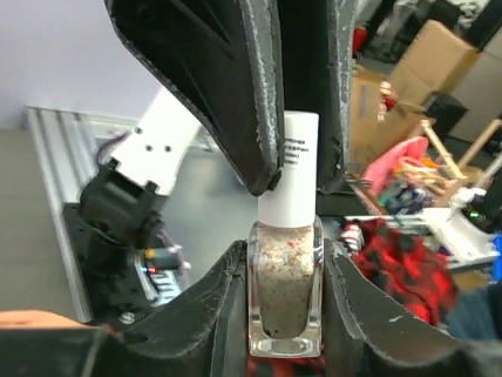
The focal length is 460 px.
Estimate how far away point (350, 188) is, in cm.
99.6
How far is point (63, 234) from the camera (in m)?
0.574
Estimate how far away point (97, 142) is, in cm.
73.7
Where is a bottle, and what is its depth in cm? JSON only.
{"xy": [285, 240], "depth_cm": 12.0}
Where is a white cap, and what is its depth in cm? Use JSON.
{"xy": [285, 207], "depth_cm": 12.0}
